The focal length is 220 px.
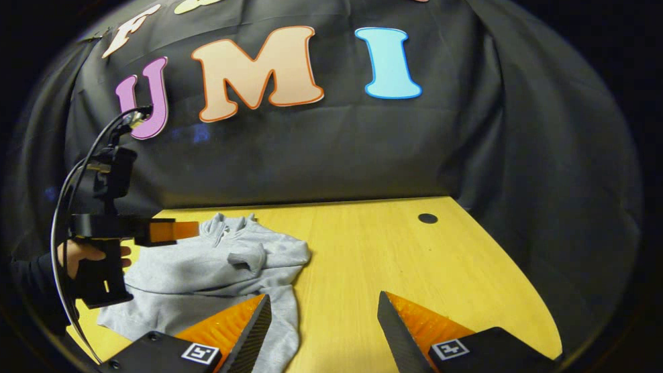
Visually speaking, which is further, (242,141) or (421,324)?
(242,141)

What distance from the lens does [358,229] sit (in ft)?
1.72

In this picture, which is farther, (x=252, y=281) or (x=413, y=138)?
(x=413, y=138)

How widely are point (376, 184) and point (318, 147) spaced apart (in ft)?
0.71

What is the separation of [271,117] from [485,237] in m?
0.67

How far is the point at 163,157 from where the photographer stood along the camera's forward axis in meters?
0.59

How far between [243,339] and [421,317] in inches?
3.87

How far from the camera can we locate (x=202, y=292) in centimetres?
29.4

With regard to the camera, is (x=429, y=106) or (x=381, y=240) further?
(x=429, y=106)

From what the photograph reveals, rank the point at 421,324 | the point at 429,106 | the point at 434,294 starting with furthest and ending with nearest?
the point at 429,106, the point at 434,294, the point at 421,324

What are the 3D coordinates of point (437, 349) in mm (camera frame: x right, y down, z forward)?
(47, 75, 56)

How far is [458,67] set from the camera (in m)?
0.53

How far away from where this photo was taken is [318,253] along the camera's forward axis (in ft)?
1.44

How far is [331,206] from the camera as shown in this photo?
2.196 feet

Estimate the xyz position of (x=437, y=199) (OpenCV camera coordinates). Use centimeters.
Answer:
(35.1, 4.1, 65.0)

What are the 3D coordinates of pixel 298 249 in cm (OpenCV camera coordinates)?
(-6.7, 14.2, 41.2)

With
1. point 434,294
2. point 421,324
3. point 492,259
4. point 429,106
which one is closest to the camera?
point 421,324

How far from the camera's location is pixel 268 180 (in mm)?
652

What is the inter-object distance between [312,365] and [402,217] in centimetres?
46.4

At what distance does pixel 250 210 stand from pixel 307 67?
538mm

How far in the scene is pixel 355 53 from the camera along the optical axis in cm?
51.4

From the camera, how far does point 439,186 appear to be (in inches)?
25.96

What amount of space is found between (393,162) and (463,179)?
283 millimetres
